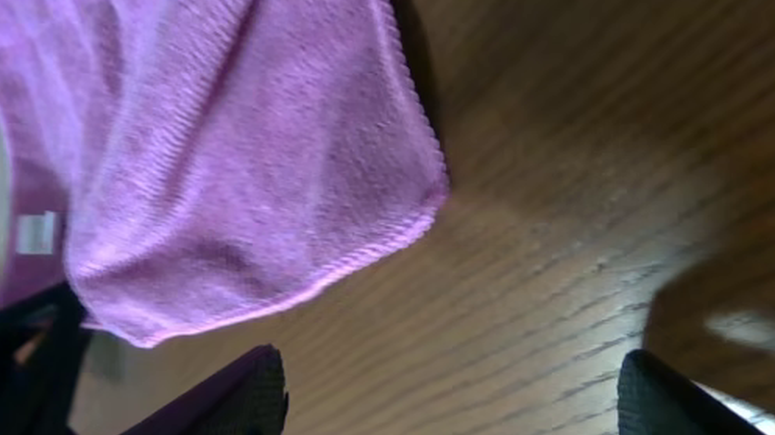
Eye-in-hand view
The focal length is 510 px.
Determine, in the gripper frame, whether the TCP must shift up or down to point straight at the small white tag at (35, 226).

Down.

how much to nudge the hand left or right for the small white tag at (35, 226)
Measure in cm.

20.4 centimetres to the left.

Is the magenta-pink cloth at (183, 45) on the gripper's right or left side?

Left.

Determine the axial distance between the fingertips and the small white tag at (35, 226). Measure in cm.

14.5 centimetres.

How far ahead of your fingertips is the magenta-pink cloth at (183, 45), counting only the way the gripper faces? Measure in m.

0.060 metres.

